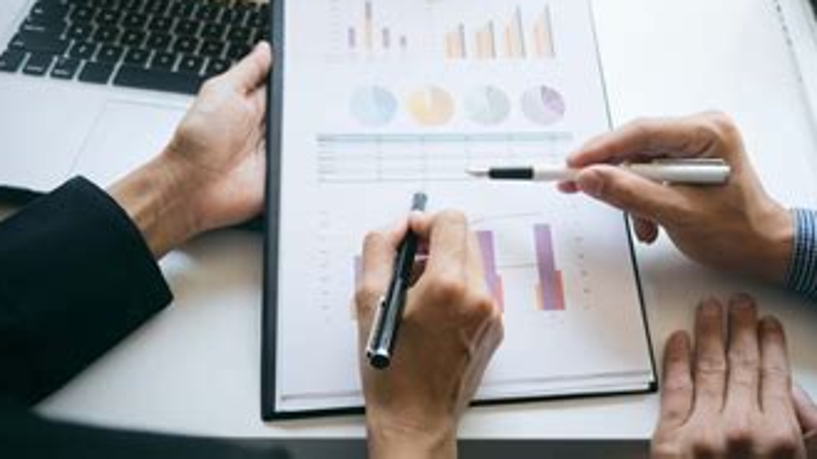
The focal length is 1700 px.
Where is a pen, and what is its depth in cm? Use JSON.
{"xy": [641, 169], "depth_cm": 97.5}
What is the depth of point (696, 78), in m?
1.112
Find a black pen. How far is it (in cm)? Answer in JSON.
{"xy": [393, 298], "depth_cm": 90.1}
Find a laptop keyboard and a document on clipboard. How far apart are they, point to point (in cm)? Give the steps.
Laptop keyboard: pixel (132, 35), depth ≈ 106.3 cm
Document on clipboard: pixel (423, 127), depth ≈ 100.3 cm
Gap across the image ≈ 19.3 cm
Depth gap = 106.3 - 100.3 = 6.0 cm
Distance = √(gap across the image² + depth gap²) = √(19.3² + 6.0²) = 20.2 cm
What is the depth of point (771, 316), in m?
0.977
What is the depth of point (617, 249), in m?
0.979
